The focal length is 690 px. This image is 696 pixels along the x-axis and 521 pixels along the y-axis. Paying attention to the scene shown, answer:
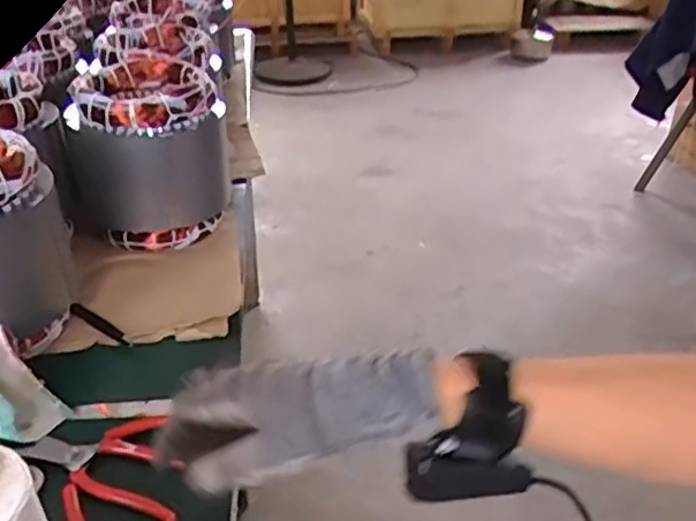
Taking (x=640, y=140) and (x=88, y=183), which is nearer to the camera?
(x=88, y=183)

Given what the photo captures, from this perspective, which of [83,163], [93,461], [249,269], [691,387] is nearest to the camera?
[691,387]

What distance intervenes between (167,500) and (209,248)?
335 millimetres

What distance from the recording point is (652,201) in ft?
7.733

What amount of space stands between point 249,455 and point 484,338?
4.744 ft

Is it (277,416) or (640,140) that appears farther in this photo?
(640,140)

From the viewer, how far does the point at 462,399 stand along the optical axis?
1.180 ft

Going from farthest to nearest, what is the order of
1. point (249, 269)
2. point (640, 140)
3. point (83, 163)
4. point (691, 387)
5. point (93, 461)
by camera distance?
point (640, 140) → point (249, 269) → point (83, 163) → point (93, 461) → point (691, 387)

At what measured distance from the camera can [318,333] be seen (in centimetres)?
177.9

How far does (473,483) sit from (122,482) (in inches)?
9.39

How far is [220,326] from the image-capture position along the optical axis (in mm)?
607

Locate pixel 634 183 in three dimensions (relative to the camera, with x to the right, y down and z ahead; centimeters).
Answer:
(112.1, -30.0, 270.6)

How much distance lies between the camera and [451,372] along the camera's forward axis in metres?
0.367

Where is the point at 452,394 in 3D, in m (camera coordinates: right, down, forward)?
(0.054, 0.070, 0.361)

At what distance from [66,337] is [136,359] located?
64 mm

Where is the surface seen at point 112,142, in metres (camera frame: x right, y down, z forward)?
(-0.223, -0.112, 0.654)

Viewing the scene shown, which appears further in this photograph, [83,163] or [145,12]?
[145,12]

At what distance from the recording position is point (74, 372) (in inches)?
22.83

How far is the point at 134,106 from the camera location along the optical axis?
2.086 ft

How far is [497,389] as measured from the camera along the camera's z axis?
0.360 meters

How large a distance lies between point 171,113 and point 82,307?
7.74 inches

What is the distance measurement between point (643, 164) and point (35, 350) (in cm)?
259.2

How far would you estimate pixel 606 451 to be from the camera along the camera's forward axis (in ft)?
1.201
